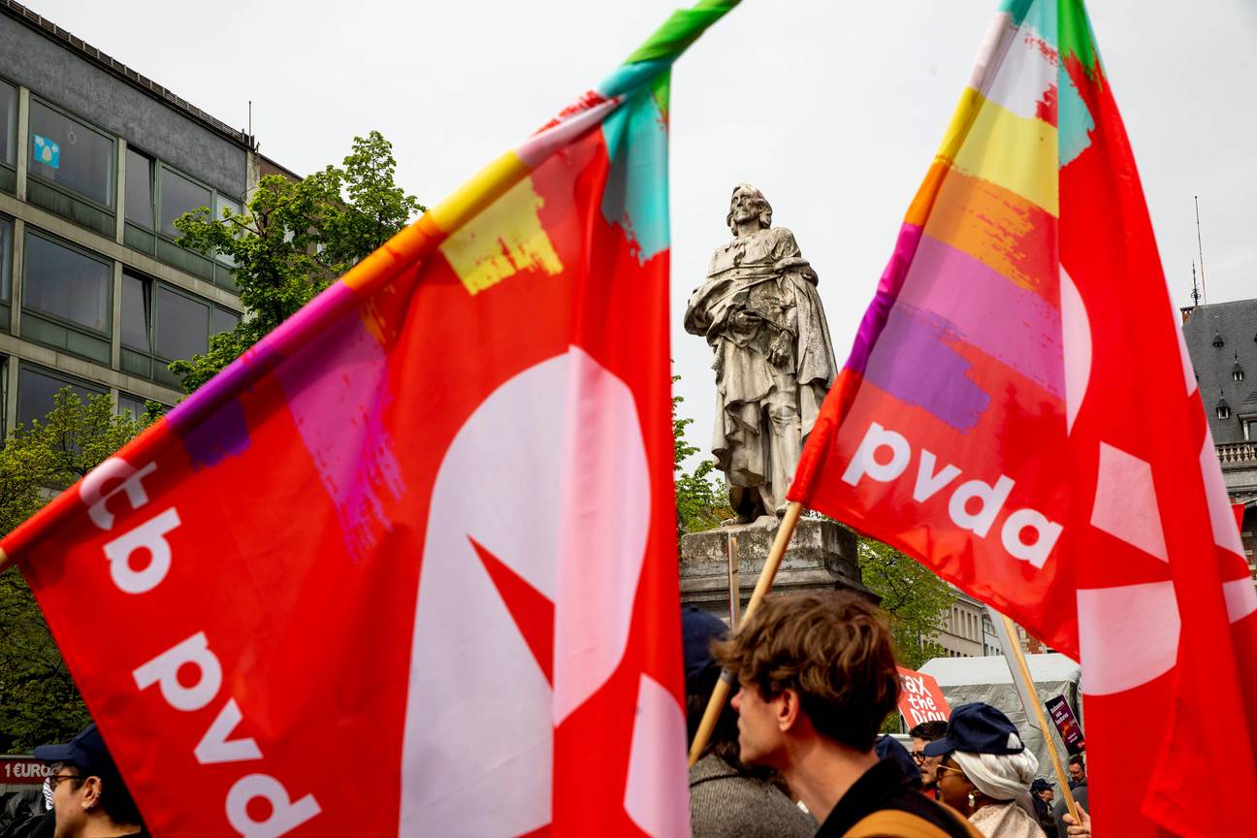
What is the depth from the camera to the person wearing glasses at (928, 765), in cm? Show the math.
Opposite edges: (937, 720), (930, 797)
Real size across the view ≈ 37.2 cm
Size in the image = √((937 - 930)² + (797 - 720)²) = 77 px
Focal length ≈ 1560 px
Depth = focal length · real size / size in the image = 1560 · 37.2 / 77 = 753.7 cm
